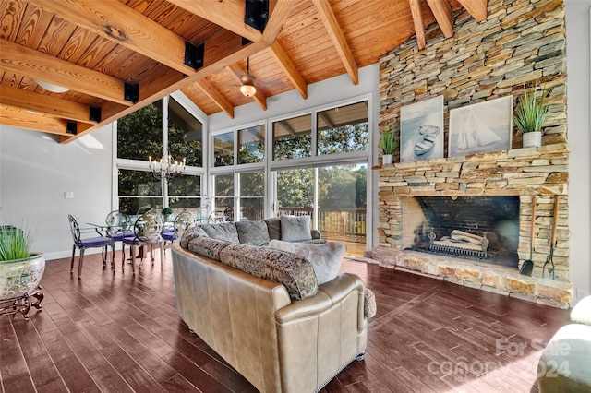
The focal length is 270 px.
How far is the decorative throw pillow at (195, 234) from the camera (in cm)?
254.1
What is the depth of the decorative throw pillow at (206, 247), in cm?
218.0
